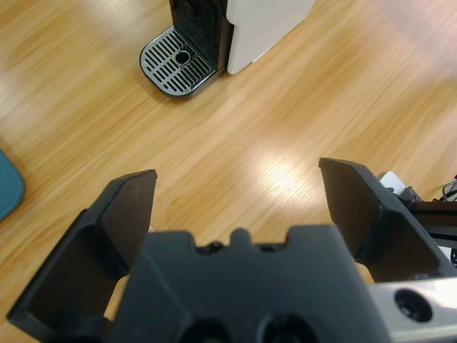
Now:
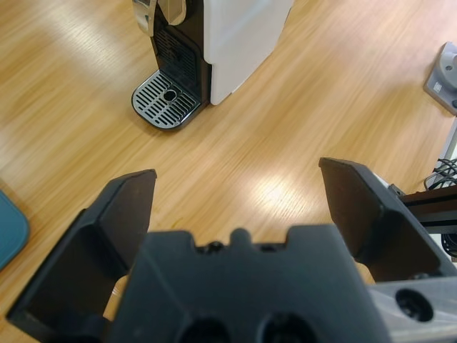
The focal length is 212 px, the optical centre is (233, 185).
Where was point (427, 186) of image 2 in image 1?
[445, 193]
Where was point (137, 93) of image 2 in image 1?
[146, 50]
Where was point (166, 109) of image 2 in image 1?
[177, 73]
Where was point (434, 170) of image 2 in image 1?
[455, 177]
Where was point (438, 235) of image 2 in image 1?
[449, 248]
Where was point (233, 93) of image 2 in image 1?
[254, 63]
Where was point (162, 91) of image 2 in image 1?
[174, 52]
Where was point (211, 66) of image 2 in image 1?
[232, 26]
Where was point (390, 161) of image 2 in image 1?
[413, 160]
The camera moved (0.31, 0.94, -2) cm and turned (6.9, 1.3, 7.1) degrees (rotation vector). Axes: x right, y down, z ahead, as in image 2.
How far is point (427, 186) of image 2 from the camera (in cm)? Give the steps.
In image 1: (445, 193)
Lens distortion: too large to triangulate
Estimated depth: about 37.5 cm
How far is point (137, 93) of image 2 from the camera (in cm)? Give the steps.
In image 1: (146, 50)
Lens distortion: small
With the camera's turn undone = (146, 50) rotated by (-6.9, -1.3, -7.1) degrees = (132, 93)
Parallax in x = 132 - 137 = -5 px, too small to triangulate
Estimated depth: about 30.6 cm
